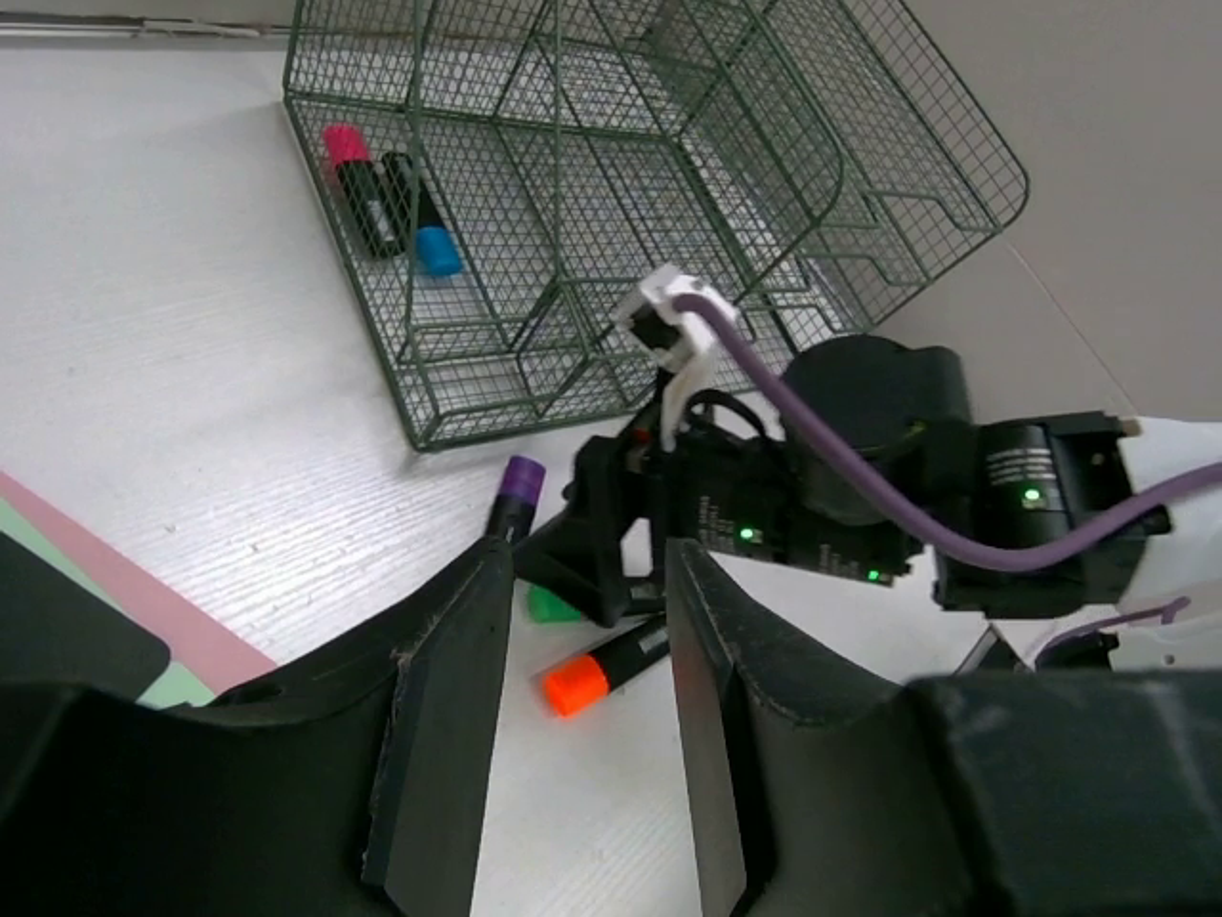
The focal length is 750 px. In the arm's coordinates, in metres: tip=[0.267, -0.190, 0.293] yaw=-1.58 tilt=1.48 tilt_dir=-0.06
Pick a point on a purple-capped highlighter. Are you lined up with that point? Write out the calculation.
Purple-capped highlighter: at (510, 516)
Where the gripper would land if lowered straight down: (334, 787)
Offset right in the image ≈ 0.073 m
Offset up in the image ≈ 0.159 m
Image right, in the arm's axes = (cos(yaw), sin(yaw)) = (cos(-1.58), sin(-1.58)) = (-0.009, -1.000)
Image up, in the arm's axes = (-sin(yaw), cos(yaw)) = (1.000, -0.009)
Move = offset right × image right + offset up × image up = 0.073 × (-0.009, -1.000) + 0.159 × (1.000, -0.009) = (0.158, -0.074) m
Goal = tip + move = (0.267, -0.190) + (0.158, -0.074) = (0.425, -0.264) m
Length of the move = √(0.158² + (-0.074)²) = 0.174 m
Lined up (within 0.02 m)? 0.174 ≥ 0.02, so no
